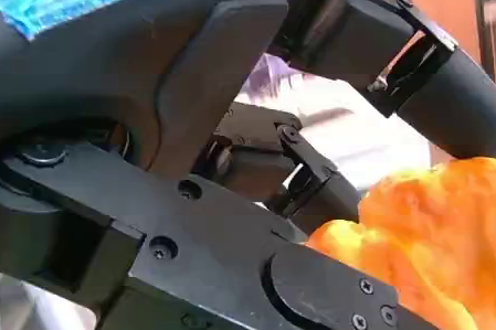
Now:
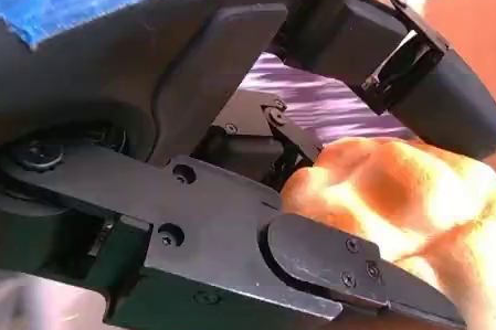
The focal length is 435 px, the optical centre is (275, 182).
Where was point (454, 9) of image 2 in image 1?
out of view
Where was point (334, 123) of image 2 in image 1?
hidden
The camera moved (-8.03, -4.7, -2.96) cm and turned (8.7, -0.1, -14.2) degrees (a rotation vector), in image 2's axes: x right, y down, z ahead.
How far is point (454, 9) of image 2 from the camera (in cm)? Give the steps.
Match in image 1: out of view, so can't triangulate
Depth by eye ≈ 307.1 cm
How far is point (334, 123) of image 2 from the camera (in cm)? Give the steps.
Match in image 1: hidden, so can't triangulate
Depth by eye ≈ 116.8 cm
